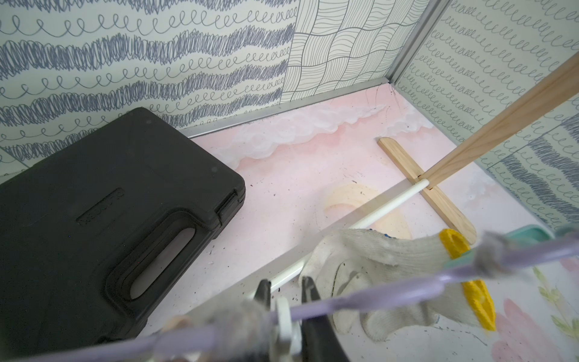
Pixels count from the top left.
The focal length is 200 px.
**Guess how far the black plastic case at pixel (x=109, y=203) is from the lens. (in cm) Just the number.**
20.5

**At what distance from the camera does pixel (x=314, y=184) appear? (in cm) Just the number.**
34.4

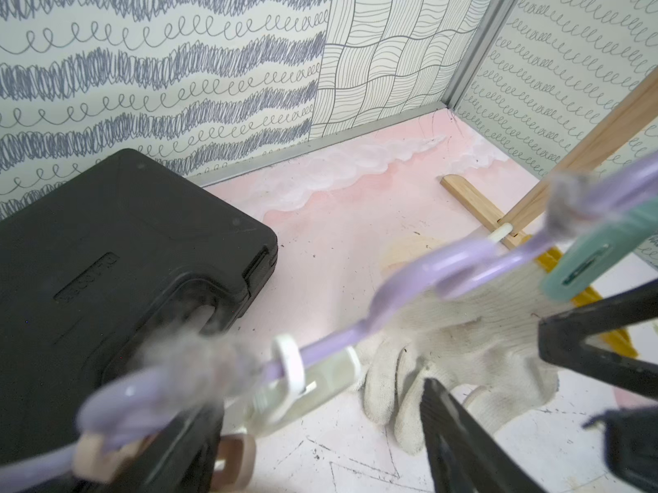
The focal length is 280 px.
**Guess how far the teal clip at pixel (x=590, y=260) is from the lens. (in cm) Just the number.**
13.5

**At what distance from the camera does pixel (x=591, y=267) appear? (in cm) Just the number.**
13.6

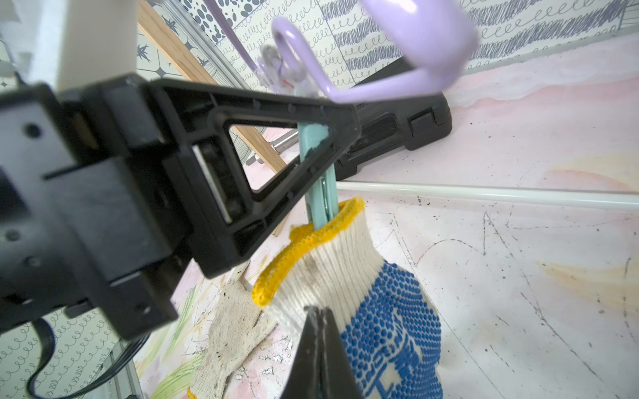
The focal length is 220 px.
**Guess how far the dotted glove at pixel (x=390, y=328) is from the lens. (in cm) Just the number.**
10.3

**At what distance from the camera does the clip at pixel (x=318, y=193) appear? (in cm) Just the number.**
11.2

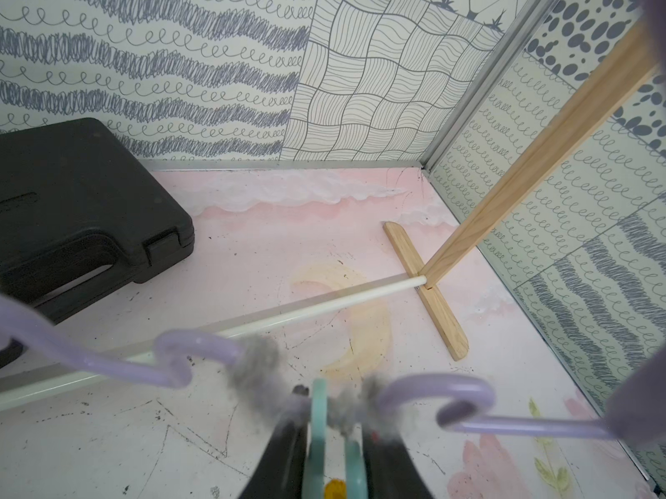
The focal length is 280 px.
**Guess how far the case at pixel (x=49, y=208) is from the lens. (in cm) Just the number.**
25.3

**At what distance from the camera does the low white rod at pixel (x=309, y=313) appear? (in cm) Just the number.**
33.0

